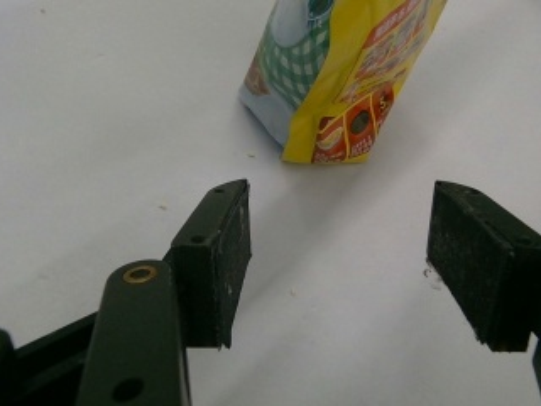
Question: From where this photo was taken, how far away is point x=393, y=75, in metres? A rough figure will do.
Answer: About 0.15 m

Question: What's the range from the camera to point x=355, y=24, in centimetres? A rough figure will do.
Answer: About 9 cm

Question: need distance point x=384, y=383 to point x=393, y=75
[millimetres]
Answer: About 125 mm

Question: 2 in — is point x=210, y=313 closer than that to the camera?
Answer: Nope

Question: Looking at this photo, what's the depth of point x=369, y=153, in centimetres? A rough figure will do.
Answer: About 19 cm

